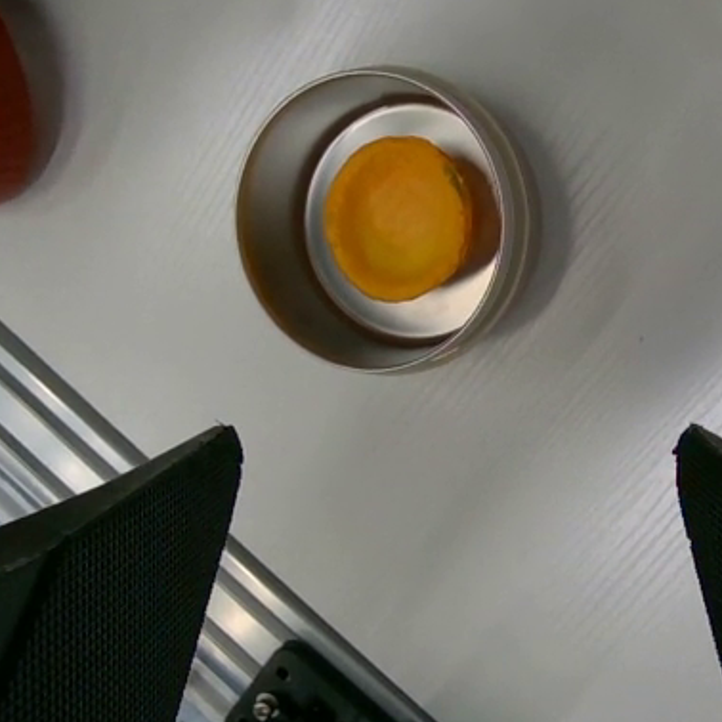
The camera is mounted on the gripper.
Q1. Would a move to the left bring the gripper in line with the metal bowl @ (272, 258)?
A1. Yes.

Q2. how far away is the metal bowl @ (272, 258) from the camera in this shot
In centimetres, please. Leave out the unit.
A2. 30.3

